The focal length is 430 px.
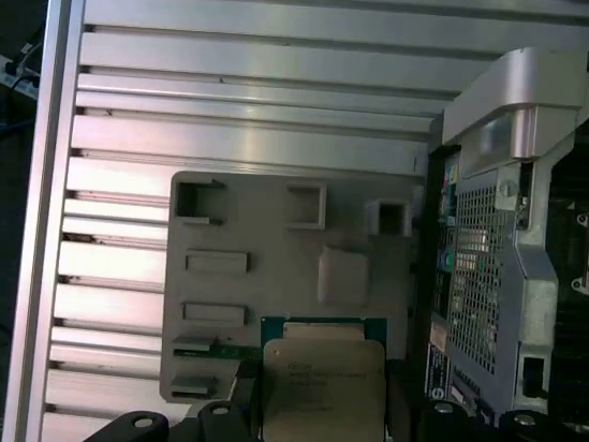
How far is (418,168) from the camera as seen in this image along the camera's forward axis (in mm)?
382

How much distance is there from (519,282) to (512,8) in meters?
0.293

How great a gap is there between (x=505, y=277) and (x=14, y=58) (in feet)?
4.786

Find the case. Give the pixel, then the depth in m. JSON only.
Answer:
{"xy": [503, 230], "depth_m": 0.241}

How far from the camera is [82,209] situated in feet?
1.297

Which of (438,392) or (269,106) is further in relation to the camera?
(269,106)

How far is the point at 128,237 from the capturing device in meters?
0.394

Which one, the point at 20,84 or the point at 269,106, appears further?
the point at 20,84

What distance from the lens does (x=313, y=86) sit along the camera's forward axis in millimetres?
390

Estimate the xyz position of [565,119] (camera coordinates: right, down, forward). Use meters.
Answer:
(0.140, -0.052, 0.215)

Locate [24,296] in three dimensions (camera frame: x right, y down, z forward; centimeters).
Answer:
(-25.1, 7.0, 39.3)

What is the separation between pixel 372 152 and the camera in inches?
15.13

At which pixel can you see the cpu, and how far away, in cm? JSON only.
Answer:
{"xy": [323, 391], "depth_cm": 14.9}

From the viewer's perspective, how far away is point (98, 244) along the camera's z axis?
0.397m

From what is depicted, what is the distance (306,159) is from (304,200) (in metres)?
0.039

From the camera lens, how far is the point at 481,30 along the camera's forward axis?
1.251ft

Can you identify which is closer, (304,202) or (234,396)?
(234,396)

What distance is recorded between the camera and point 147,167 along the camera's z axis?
1.287 feet

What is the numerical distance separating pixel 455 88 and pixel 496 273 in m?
0.205

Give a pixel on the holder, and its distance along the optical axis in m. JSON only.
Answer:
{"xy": [268, 220], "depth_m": 0.380}
